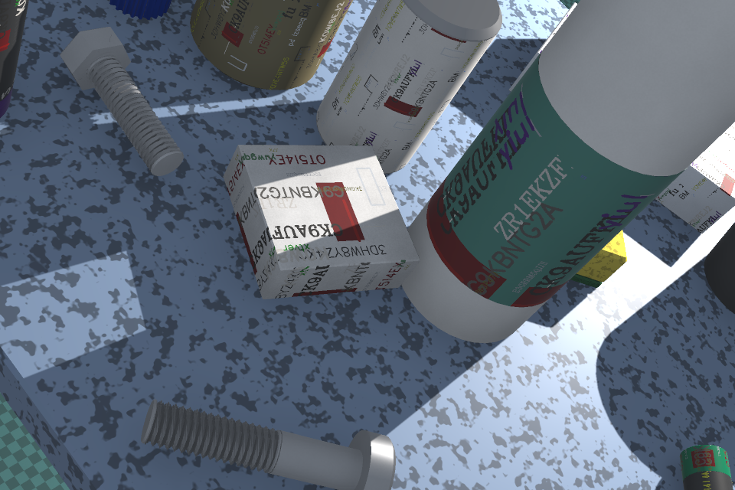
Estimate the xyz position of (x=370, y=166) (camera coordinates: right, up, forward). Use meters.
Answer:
(0.002, 0.045, 0.529)

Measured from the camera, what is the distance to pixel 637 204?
1.426 feet

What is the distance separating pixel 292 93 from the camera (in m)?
0.581

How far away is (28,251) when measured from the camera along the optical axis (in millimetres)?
440

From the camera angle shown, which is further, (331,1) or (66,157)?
(331,1)

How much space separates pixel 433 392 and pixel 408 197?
0.440 ft

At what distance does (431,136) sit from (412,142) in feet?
0.219

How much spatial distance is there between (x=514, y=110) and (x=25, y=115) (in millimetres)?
254

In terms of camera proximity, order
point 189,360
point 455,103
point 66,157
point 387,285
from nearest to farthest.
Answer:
point 189,360 < point 66,157 < point 387,285 < point 455,103

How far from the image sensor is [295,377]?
0.462 m

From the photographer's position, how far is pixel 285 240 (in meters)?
0.471

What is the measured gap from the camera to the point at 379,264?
490 millimetres

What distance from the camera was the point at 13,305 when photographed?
0.421 m

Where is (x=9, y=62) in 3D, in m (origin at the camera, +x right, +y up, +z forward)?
(-0.174, 0.089, 0.447)

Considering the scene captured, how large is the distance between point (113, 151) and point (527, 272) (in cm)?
22.9

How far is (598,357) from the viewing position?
0.559 metres

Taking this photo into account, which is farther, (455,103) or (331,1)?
(455,103)

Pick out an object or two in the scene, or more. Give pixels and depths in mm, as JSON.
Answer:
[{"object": "can", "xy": [405, 74], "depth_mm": 502}, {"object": "bolt", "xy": [121, 96], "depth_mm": 491}]
